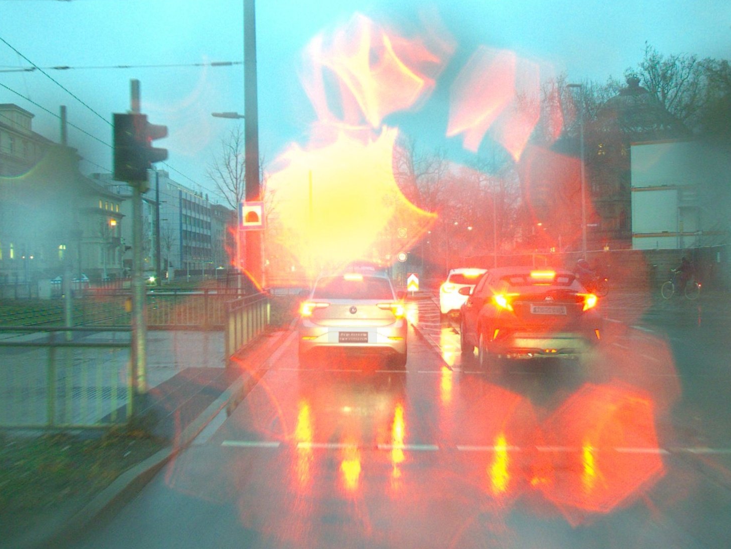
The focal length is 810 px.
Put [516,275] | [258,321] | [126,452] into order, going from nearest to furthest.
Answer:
[126,452], [516,275], [258,321]

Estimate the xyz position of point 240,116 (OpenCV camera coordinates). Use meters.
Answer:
(-2.74, -3.29, 17.69)

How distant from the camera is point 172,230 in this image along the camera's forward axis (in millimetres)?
17643

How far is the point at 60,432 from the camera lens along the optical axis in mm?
7000

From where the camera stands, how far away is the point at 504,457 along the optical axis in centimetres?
1113

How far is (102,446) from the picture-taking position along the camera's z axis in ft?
21.9

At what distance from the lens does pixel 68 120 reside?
16447mm

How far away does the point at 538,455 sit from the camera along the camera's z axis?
11.2 meters

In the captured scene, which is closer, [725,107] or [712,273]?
[712,273]

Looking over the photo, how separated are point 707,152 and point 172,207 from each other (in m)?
41.4

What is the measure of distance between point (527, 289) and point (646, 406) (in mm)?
2669

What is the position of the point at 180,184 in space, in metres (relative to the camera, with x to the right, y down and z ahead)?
(-3.99, -1.85, 17.48)

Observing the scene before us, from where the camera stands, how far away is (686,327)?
33511 millimetres

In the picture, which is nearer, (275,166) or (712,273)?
(275,166)

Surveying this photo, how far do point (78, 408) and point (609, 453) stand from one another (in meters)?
6.89

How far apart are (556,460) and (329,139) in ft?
30.1

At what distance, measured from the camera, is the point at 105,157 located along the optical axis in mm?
9215

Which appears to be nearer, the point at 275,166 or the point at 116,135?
the point at 116,135

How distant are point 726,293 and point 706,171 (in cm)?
1704

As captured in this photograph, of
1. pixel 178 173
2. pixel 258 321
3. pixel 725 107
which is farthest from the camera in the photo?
pixel 725 107

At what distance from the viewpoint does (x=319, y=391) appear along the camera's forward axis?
39.2ft

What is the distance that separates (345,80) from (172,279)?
558cm

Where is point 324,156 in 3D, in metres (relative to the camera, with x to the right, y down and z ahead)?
(-0.92, -2.49, 17.93)
